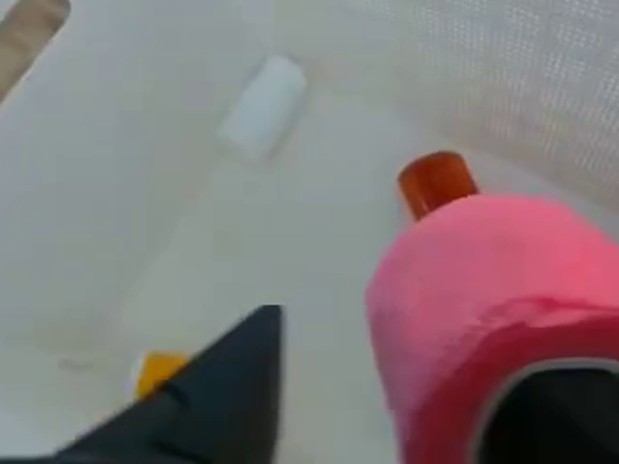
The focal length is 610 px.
Is the pink roll positioned to the left or right of the gripper in this frame? -> right
